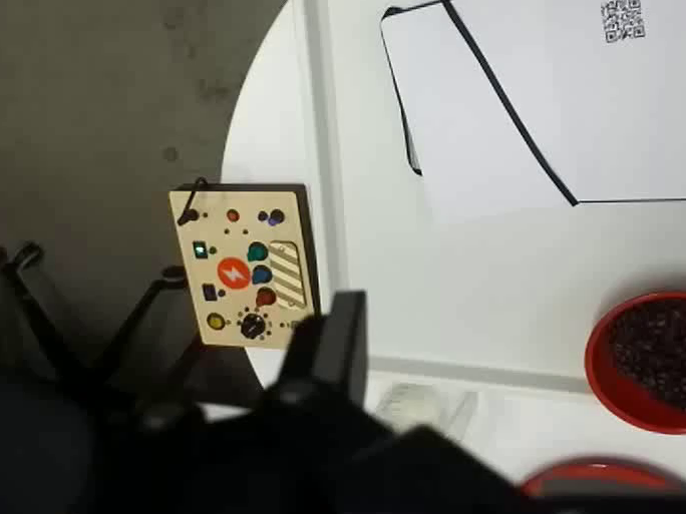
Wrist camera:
what is distance of the surface at x=511, y=496 to the camera About 3.4 in.
what is distance of the surface at x=169, y=351 to the camera About 79.2 in.
what is distance of the red bowl located at x=674, y=363 to the camera About 28.3 in.
what is distance of the surface at x=498, y=424 to the camera About 33.8 in.
what is distance of the surface at x=36, y=432 to the camera About 60.5 in.
what is distance of the surface at x=659, y=309 to the camera About 27.6 in.
Note to self: check how much farther the surface at x=102, y=314 is from the camera than the surface at x=170, y=67. 14.8 in, approximately.
Measure the straight-line distance from the surface at x=36, y=432 to the red bowl located at x=674, y=363. I'd say 49.7 in.
